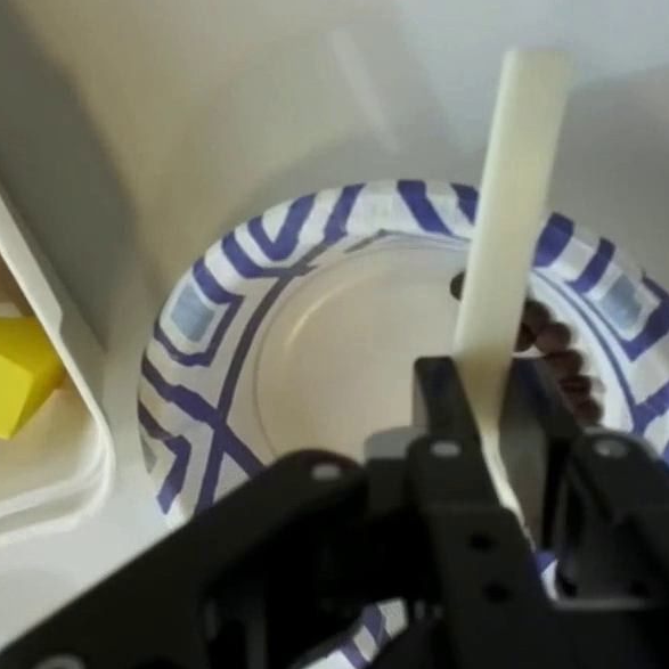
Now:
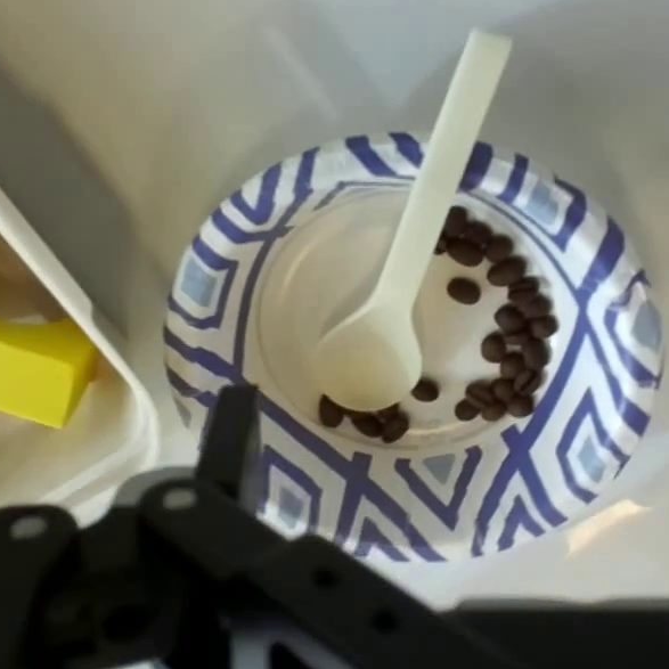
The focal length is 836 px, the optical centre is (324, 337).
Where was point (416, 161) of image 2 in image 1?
[474, 220]
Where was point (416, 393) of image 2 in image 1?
hidden
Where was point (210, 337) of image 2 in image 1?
[195, 376]
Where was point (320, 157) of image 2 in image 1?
[364, 197]
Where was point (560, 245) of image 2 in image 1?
[630, 353]
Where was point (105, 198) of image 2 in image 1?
[110, 190]
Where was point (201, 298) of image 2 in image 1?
[192, 330]
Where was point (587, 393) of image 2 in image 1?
hidden
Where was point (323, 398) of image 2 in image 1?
hidden
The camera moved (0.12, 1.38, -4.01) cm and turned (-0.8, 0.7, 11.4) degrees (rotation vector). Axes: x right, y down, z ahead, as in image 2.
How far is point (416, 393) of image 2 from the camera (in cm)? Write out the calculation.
Match in image 1: hidden, so can't triangulate
Estimated depth ≈ 29.4 cm
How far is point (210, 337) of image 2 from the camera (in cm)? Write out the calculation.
Match in image 1: (195, 376)
Lens distortion: small
Corrected for the turn = (195, 376) rotated by (0.8, -0.7, -11.4) degrees = (194, 390)
Parallax in y = 390 − 337 = 53 px
Pixels from centre = 390 − 337 = 53 px
Depth = (focal length × move down − pixels from centre × move ahead) / parallax = (836 × 1.38 − 53 × (-4.01)) / 53 = (1153.68 − (-212.53)) / 53 = 1366.21 / 53 = 25.8 cm
